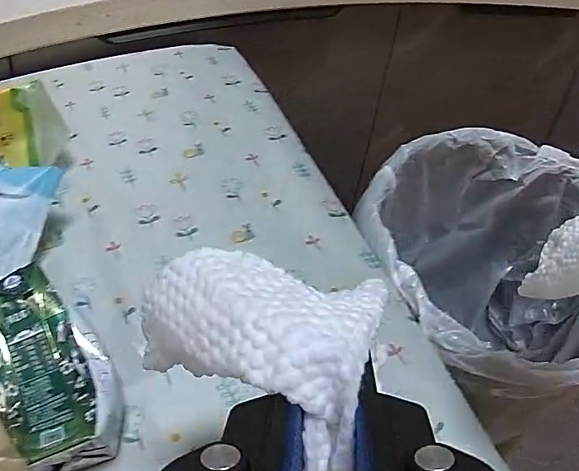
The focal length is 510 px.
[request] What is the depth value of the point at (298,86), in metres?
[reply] 0.68
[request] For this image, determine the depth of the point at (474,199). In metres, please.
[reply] 0.49
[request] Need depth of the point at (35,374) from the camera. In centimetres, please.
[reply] 24
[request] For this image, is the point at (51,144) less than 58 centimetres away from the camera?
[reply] yes
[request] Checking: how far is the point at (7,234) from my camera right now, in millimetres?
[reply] 299
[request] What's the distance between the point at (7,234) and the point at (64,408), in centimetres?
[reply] 13
